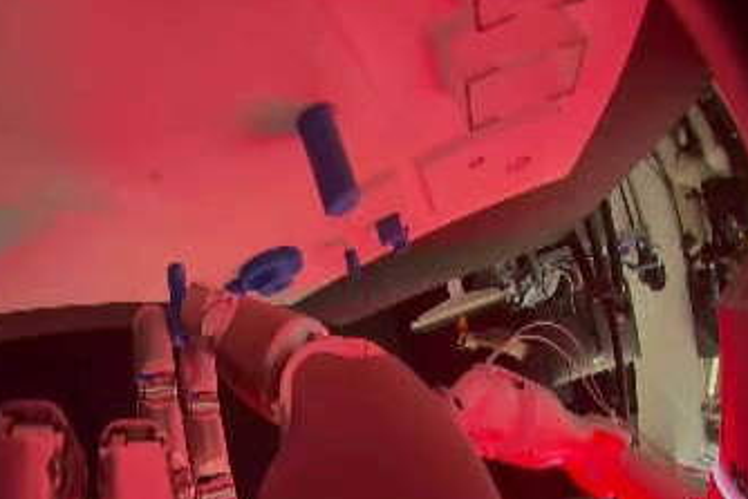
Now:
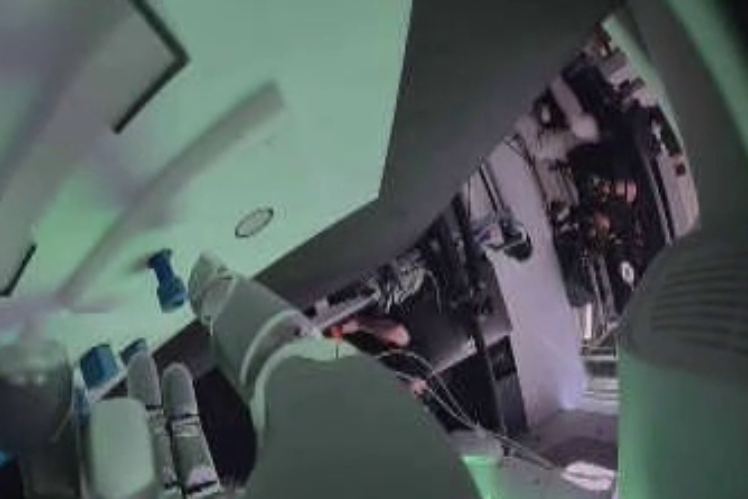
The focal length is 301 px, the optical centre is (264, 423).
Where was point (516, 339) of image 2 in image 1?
[641, 374]
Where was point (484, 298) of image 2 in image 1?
[625, 304]
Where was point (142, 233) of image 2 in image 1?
[487, 145]
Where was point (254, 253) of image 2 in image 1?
[494, 192]
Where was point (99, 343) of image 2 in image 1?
[398, 214]
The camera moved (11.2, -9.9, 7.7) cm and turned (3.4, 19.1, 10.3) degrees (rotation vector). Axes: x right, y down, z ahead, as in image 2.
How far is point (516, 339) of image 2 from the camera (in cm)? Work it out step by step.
Same point in image 1: (641, 374)
Lens distortion: too large to triangulate
Depth ~ 220.1 cm
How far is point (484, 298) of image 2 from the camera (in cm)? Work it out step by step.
Same point in image 1: (625, 304)
Lens distortion: too large to triangulate
Depth ~ 52.0 cm
